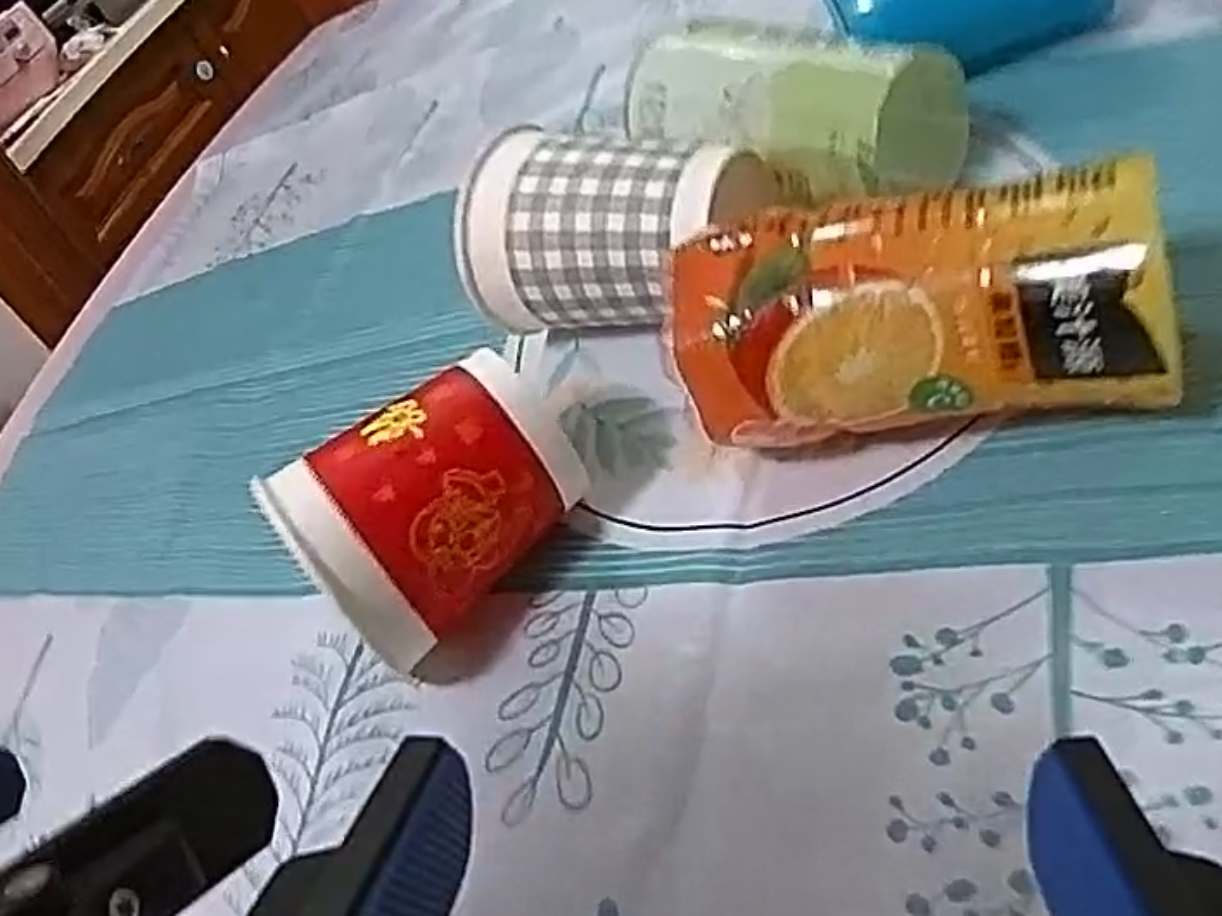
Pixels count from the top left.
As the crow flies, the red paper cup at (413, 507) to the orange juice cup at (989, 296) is 153 mm.
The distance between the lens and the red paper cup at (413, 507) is 265 mm.
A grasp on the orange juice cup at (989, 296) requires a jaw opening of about 55 mm.
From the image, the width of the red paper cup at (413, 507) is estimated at 79 mm.
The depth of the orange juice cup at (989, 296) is 233 mm.
